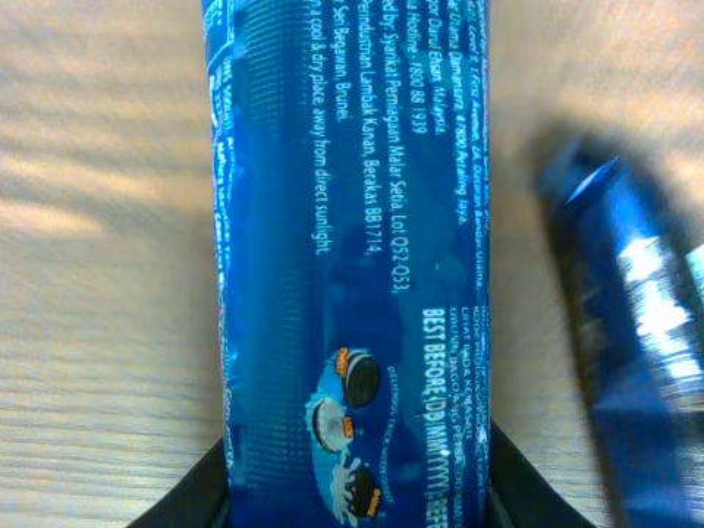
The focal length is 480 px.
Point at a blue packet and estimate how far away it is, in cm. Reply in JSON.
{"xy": [349, 79], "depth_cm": 6.2}
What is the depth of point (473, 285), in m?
0.065
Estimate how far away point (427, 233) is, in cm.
6.2
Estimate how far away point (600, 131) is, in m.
0.118
